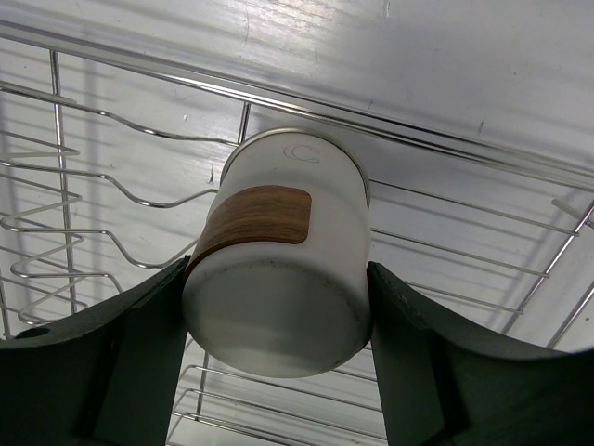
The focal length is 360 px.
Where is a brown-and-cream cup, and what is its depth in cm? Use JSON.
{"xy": [278, 268], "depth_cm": 10.3}
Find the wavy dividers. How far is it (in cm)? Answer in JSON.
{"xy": [112, 181], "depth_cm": 25.0}
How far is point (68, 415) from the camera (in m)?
0.07
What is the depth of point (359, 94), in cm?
20.5
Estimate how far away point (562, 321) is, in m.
0.25
